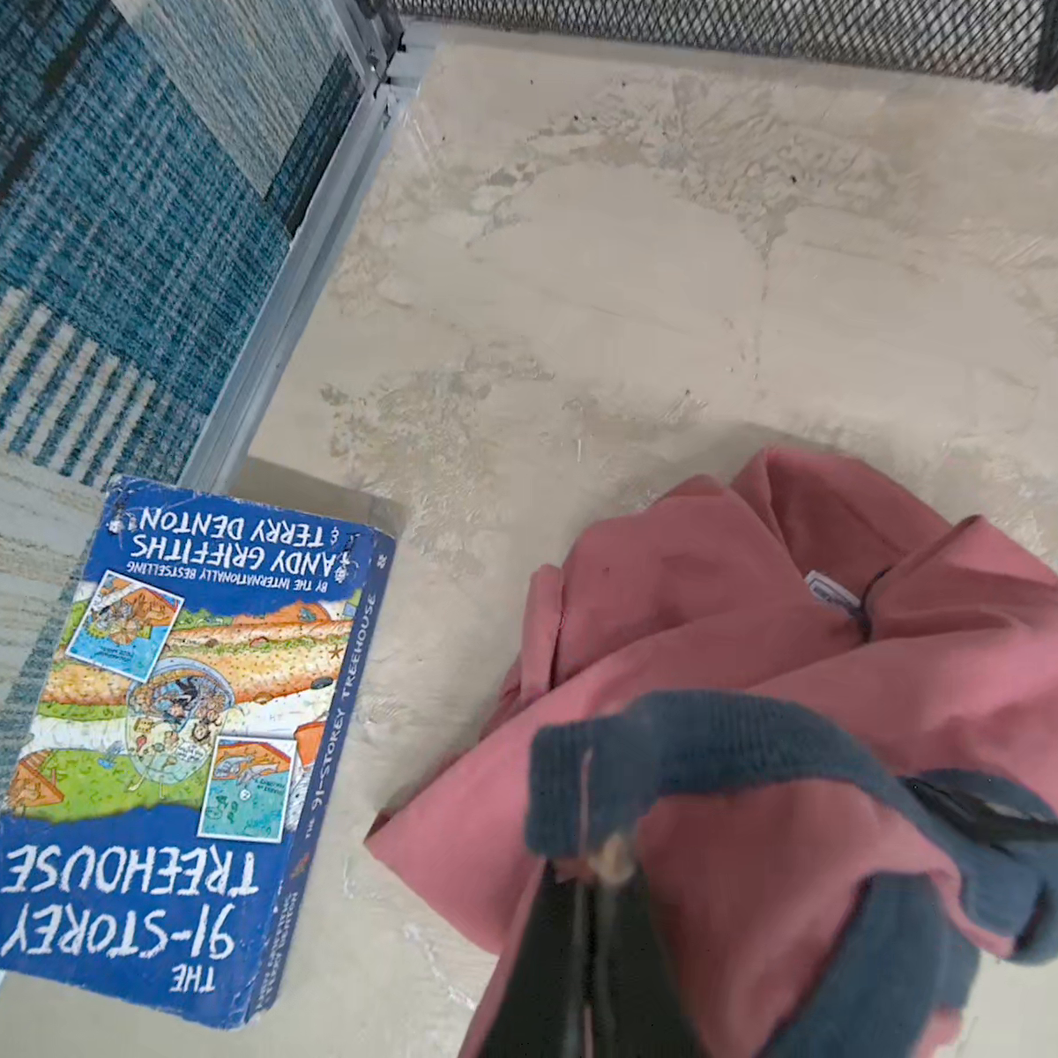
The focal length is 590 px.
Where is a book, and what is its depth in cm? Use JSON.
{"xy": [138, 883], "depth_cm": 25.1}
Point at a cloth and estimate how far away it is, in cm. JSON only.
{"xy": [955, 674], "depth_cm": 16.6}
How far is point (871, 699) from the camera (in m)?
0.16
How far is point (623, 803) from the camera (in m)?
0.09
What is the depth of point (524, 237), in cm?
35.6
